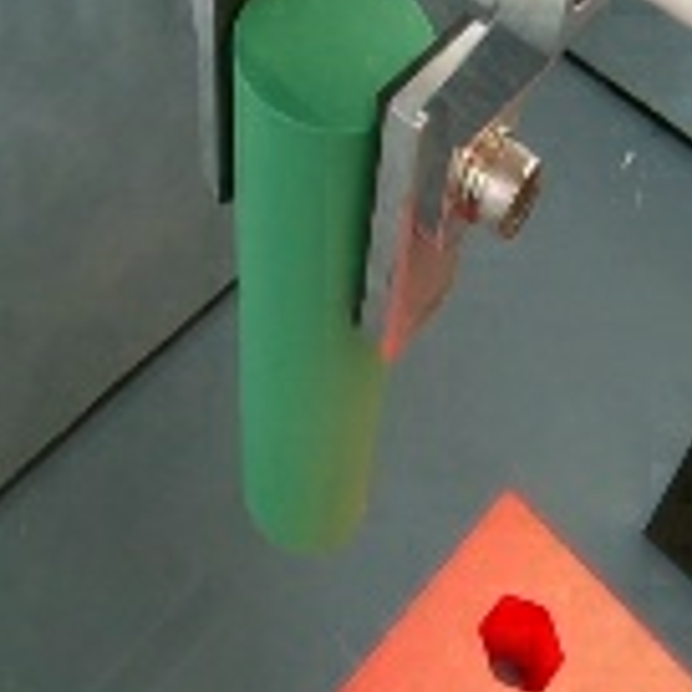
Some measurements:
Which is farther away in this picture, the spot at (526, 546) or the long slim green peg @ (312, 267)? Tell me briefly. It would be the spot at (526, 546).
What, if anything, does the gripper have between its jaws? It is holding a green cylinder.
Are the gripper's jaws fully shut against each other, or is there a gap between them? There is a gap between the jaws, so they are partly open rather than fully shut.
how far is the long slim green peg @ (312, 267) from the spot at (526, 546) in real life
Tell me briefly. 261 millimetres
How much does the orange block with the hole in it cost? The photo can't show what the orange block costs.
